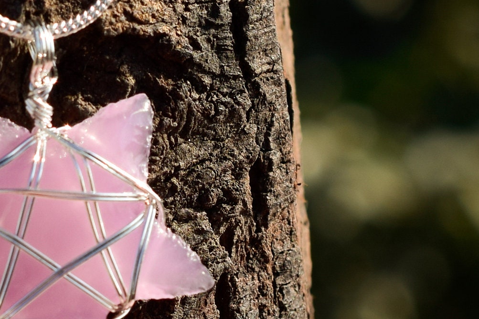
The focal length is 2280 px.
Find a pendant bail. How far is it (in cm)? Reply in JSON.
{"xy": [40, 78], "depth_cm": 25.2}
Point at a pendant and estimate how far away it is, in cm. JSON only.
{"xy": [49, 231], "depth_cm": 26.1}
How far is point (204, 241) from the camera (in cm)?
26.3
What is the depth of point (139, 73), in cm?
25.7
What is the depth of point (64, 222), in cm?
26.1
